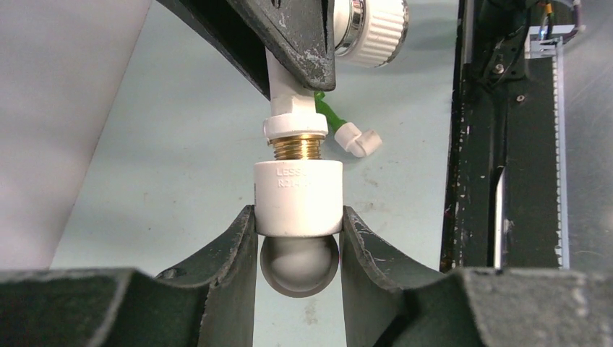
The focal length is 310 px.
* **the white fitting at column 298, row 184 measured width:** 34 mm
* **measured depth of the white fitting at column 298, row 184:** 115 mm
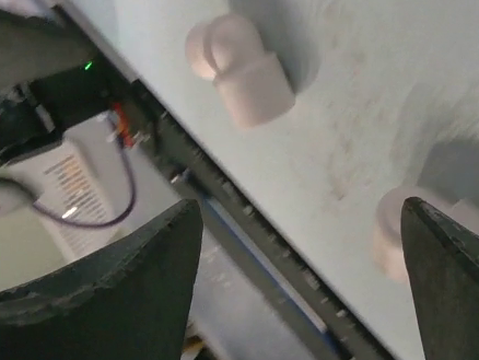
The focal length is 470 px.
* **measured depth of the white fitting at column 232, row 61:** 246 mm
